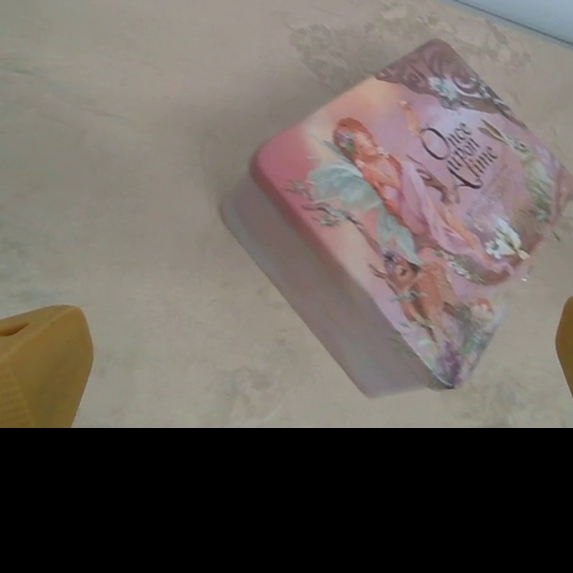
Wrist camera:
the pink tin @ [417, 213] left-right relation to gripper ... right
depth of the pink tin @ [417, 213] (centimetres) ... 31.0
